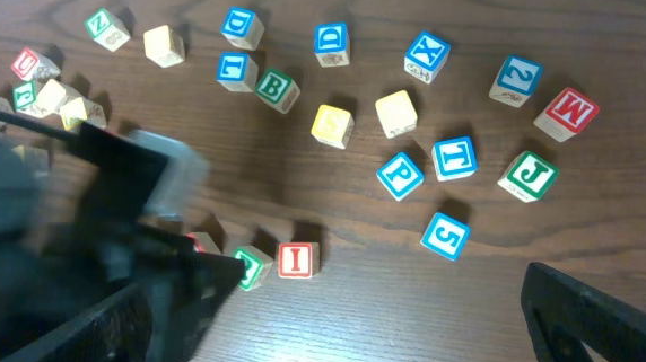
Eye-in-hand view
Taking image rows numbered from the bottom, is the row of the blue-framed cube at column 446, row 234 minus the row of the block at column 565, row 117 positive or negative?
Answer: negative
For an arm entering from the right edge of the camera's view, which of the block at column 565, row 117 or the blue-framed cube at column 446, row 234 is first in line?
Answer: the block
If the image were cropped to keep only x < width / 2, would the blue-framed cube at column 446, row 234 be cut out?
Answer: yes
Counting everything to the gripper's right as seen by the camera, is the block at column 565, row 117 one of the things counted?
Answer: yes
